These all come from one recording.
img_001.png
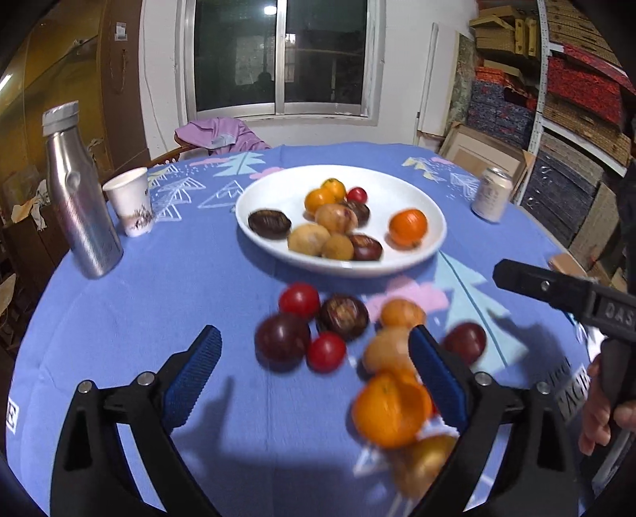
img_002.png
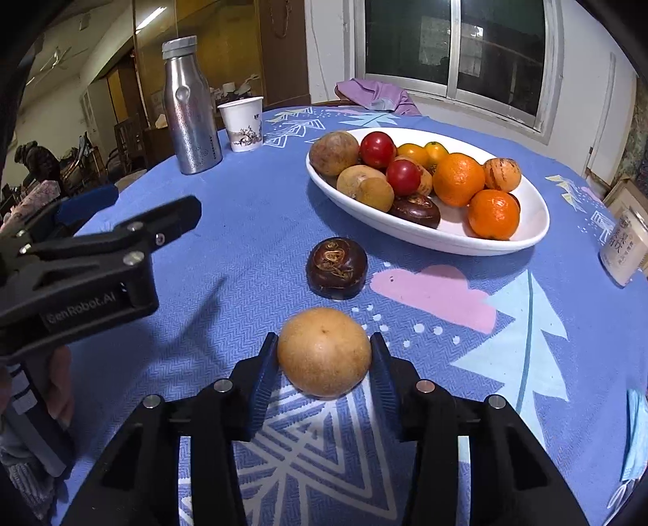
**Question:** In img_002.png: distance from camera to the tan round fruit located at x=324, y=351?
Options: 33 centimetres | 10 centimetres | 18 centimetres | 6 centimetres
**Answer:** 10 centimetres

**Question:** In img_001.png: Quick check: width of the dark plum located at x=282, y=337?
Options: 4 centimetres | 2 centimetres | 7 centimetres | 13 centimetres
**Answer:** 4 centimetres

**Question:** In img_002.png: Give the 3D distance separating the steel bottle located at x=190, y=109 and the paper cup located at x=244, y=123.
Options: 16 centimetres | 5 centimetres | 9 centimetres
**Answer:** 9 centimetres

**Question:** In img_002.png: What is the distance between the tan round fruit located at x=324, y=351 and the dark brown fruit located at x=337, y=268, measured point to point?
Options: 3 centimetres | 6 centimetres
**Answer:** 6 centimetres

